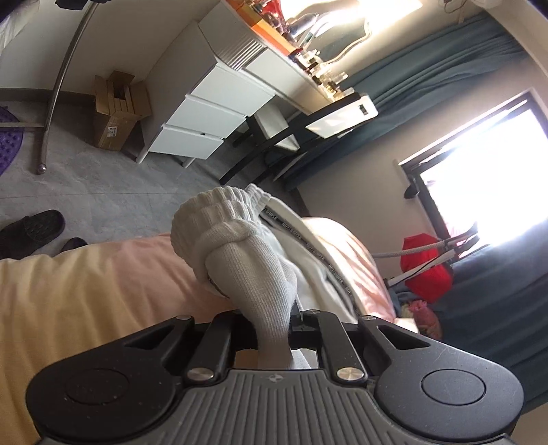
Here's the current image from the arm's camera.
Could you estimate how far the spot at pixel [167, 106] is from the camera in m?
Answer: 0.85 meters
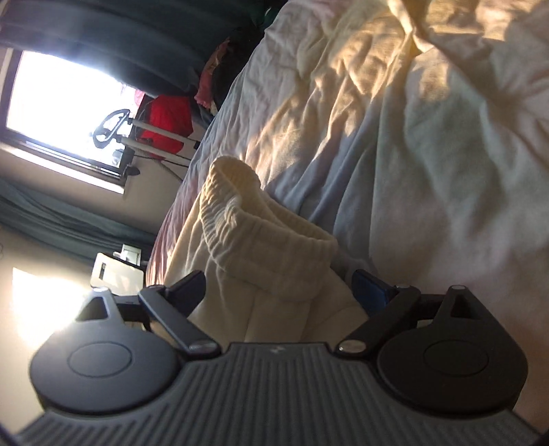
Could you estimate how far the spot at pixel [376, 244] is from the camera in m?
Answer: 0.17 meters
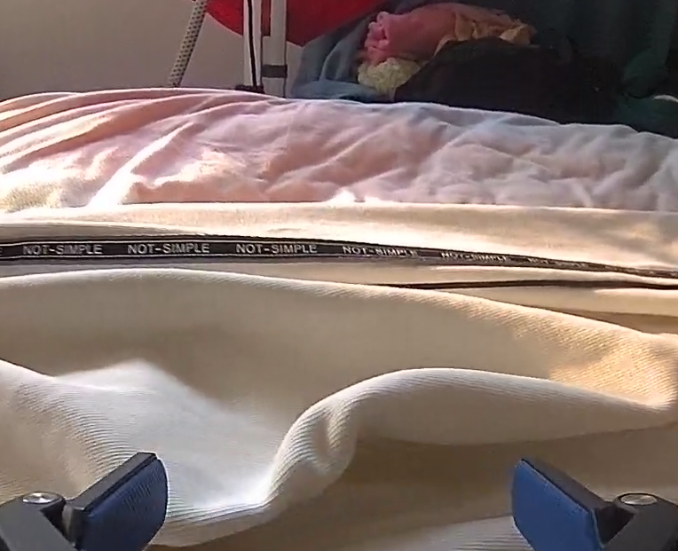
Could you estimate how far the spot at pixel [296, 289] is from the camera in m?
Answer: 0.28 meters
